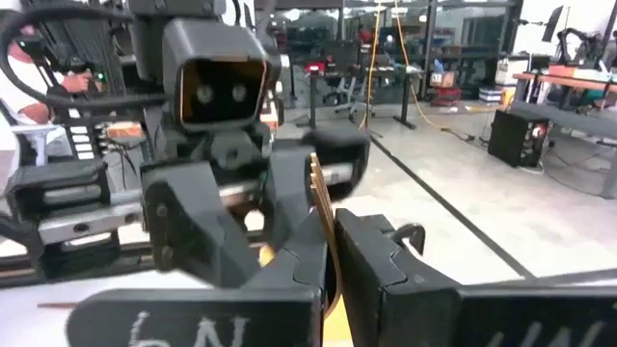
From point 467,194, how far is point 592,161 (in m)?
1.595

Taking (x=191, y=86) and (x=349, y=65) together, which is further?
(x=349, y=65)

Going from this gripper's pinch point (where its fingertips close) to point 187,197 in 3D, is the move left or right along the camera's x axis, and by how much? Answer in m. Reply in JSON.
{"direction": "left", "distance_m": 0.065}

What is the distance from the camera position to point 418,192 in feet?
8.654

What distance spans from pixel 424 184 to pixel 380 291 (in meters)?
2.901

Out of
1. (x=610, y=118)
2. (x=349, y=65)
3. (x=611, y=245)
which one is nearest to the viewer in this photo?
(x=611, y=245)

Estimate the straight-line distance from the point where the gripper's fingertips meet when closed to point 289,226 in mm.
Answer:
52

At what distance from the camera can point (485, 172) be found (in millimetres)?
2959

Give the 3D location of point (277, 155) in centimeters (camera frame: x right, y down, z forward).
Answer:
(-1.7, -0.9, 17.5)

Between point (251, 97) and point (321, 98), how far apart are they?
4.611 m

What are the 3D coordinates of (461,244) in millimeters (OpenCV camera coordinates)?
(970, 458, 1956)

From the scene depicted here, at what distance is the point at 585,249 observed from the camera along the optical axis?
1858 mm

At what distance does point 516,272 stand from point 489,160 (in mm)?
1837

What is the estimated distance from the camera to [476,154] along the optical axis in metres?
3.395

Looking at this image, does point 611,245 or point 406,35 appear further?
point 406,35

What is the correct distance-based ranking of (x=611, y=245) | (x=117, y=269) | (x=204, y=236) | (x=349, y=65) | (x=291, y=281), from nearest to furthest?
(x=291, y=281) → (x=204, y=236) → (x=117, y=269) → (x=611, y=245) → (x=349, y=65)

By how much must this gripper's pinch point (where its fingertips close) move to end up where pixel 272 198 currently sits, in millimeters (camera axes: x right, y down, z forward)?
(-29, -5, 57)

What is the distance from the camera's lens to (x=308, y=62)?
12.494 feet

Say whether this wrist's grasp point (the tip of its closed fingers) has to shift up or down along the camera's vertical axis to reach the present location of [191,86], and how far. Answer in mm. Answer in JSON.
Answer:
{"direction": "up", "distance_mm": 61}

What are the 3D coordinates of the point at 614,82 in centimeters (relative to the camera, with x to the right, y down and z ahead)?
(229.4, -66.5, 231.0)

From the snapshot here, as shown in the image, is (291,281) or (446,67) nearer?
(291,281)

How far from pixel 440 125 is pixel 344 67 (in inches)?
66.25

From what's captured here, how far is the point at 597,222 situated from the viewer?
6.915 ft

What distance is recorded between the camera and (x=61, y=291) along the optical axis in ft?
1.566

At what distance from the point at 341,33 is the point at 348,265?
4734mm

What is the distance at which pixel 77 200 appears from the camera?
137 mm

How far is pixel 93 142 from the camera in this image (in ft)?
4.793
